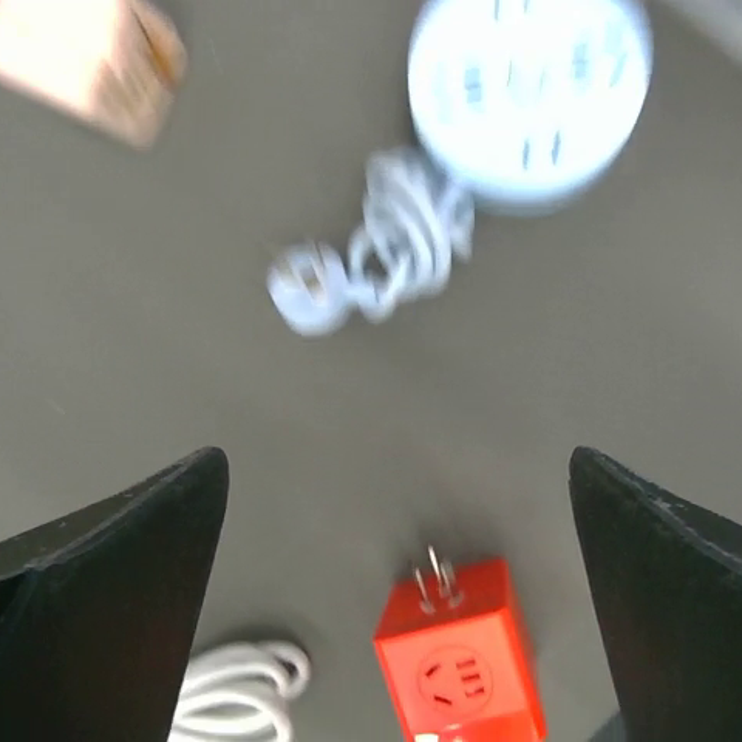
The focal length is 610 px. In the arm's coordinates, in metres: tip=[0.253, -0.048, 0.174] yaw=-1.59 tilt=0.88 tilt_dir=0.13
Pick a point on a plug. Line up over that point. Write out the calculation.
Plug: at (452, 645)
Spot straight below the gripper: (456, 415)
Gap right in the image ≈ 0.004 m
Gap up in the image ≈ -0.091 m
Image right, in the arm's axes = (cos(yaw), sin(yaw)) = (cos(-1.59), sin(-1.59)) = (-0.019, -1.000)
Image up, in the arm's axes = (-sin(yaw), cos(yaw)) = (1.000, -0.019)
Move = gap right × image right + gap up × image up = 0.004 × (-0.019, -1.000) + (-0.091) × (1.000, -0.019) = (-0.091, -0.002) m
New position = tip + move = (0.253, -0.048) + (-0.091, -0.002) = (0.162, -0.050) m
Length of the move = √((-0.091)² + (-0.002)²) = 0.091 m
Lined up already (within 0.02 m)? 0.091 ≥ 0.02, so no
